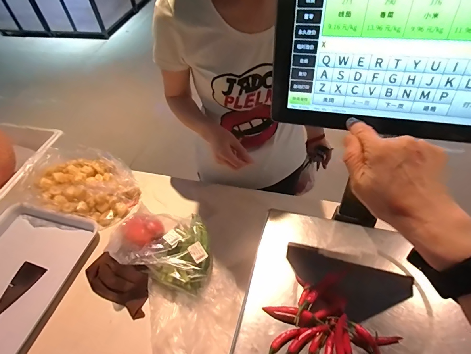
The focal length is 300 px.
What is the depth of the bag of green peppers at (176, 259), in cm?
66.7
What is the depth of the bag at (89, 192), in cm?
85.1
